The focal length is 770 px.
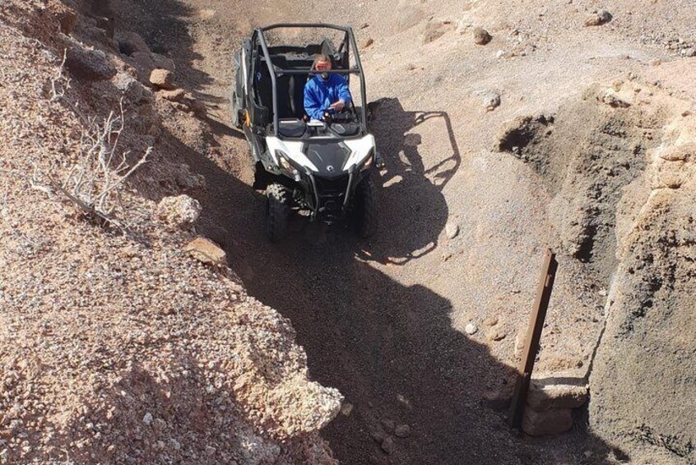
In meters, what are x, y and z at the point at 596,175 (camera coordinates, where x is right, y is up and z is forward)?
(2.49, 0.57, 7.69)

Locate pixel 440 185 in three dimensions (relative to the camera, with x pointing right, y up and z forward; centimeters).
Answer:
(123, 62, 1023)

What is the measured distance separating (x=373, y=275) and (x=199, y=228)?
2254 millimetres

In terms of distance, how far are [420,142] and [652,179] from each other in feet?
16.5

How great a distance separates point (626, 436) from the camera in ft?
22.5

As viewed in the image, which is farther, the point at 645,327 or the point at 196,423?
the point at 645,327

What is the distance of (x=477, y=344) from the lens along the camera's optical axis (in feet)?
28.1

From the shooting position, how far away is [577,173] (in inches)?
315

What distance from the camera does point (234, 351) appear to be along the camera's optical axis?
5047 mm

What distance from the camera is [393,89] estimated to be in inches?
488

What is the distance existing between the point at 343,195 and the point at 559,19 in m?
6.05

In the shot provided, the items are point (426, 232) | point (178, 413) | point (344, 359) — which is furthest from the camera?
point (426, 232)

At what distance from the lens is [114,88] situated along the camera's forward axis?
9219mm

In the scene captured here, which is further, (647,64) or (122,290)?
(647,64)

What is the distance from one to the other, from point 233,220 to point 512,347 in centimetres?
386

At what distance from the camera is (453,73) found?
39.9 feet

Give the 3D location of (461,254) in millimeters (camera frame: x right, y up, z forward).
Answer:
(1391, -271, 9383)

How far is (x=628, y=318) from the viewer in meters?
6.58

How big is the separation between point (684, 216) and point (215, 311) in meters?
3.60

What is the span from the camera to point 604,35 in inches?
477

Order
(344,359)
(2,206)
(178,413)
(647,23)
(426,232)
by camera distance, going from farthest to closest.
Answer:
(647,23) → (426,232) → (344,359) → (2,206) → (178,413)

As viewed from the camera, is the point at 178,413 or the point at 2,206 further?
the point at 2,206

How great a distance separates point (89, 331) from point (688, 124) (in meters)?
4.99
